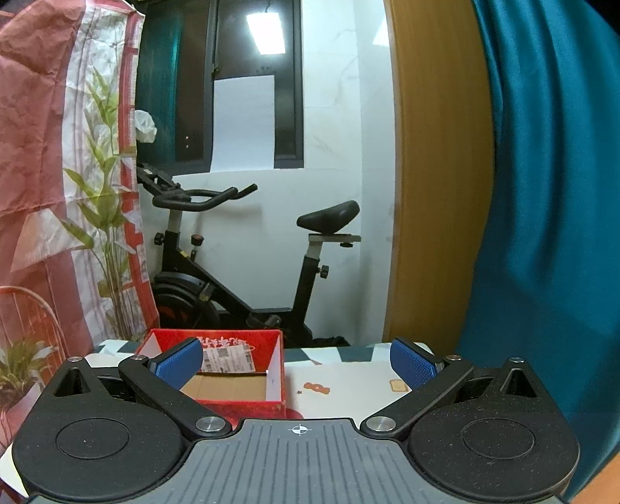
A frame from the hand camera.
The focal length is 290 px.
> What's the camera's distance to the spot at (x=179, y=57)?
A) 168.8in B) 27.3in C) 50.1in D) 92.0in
C
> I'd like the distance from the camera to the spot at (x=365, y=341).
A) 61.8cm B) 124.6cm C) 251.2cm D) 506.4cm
B
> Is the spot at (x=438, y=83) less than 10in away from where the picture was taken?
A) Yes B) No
B
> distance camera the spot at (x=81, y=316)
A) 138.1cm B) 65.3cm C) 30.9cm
B
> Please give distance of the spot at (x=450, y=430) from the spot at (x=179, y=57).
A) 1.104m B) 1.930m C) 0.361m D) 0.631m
B
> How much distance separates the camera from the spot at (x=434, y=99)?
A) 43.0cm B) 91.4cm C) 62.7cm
C
